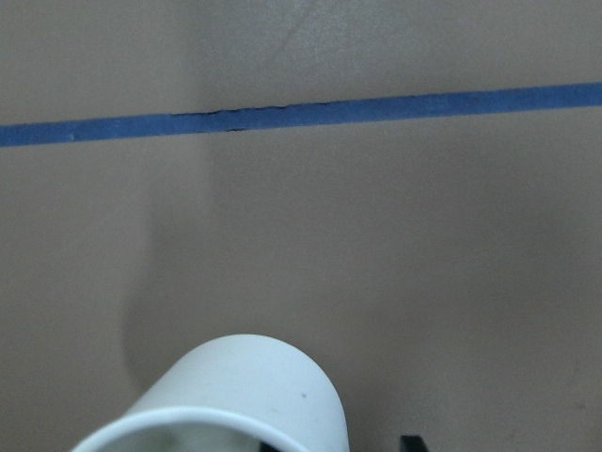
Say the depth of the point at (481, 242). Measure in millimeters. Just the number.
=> 194
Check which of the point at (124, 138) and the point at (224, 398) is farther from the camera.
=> point at (124, 138)
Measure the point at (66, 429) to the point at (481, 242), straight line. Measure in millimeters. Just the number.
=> 214
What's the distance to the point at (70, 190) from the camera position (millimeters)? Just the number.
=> 202
